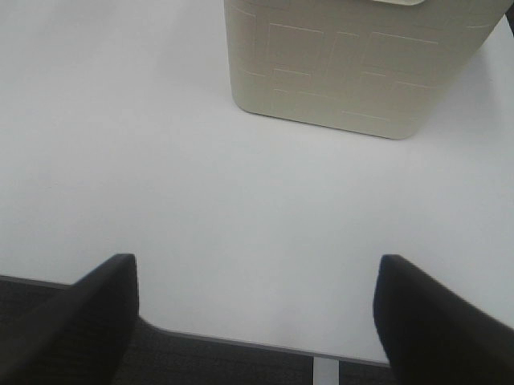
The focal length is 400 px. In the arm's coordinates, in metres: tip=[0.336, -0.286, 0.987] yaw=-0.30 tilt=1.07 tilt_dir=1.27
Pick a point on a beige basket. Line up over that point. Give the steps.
Beige basket: at (361, 66)
Spot straight below the gripper: below the image
Gap right in the image ≈ 0.106 m
Gap up in the image ≈ 0.278 m
Image right, in the arm's axes = (cos(yaw), sin(yaw)) = (cos(-0.30), sin(-0.30)) = (0.955, -0.296)
Image up, in the arm's axes = (-sin(yaw), cos(yaw)) = (0.296, 0.955)
Move = gap right * image right + gap up * image up = 0.106 * (0.955, -0.296) + 0.278 * (0.296, 0.955) = (0.184, 0.234) m
Target = tip + move = (0.336, -0.286) + (0.184, 0.234) = (0.520, -0.052) m
Distance to move = sqrt(0.184^2 + 0.234^2) = 0.298 m
Lined up before moving (within 0.02 m)? 0.298 >= 0.02, so no
